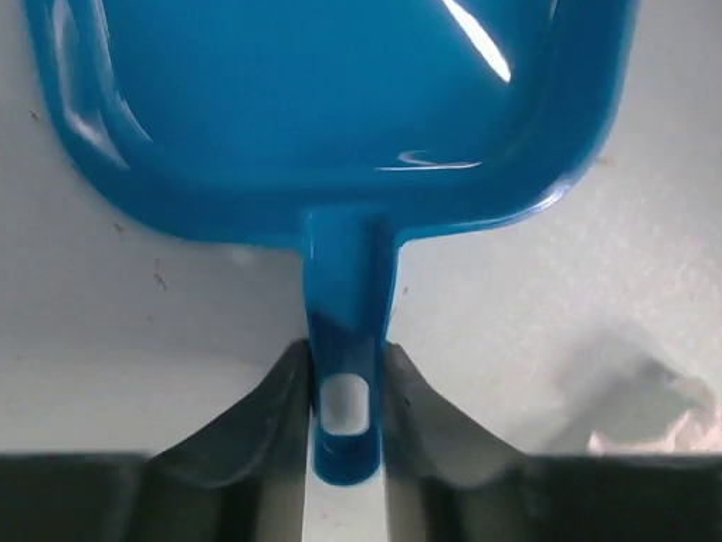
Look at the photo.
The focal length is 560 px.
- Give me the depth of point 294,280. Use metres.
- That's 0.146 m.
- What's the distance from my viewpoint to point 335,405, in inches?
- 5.3 in.
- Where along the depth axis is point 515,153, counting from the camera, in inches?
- 5.5 in or so.
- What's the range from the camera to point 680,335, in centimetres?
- Close to 17.5 cm.
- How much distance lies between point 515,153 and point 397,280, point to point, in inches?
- I get 1.7 in.
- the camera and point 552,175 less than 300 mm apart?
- Yes.
